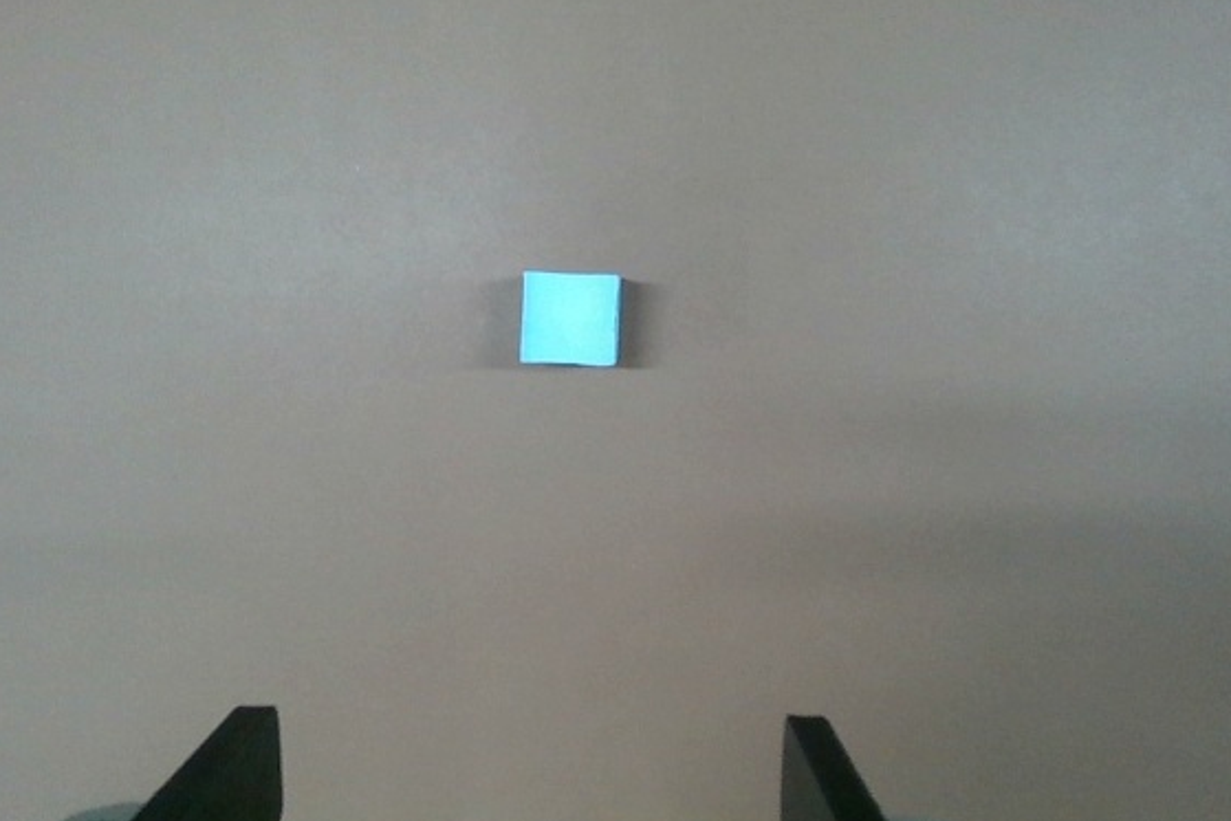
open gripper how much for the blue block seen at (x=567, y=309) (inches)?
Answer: 2.4
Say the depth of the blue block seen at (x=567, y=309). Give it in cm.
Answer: 54.2
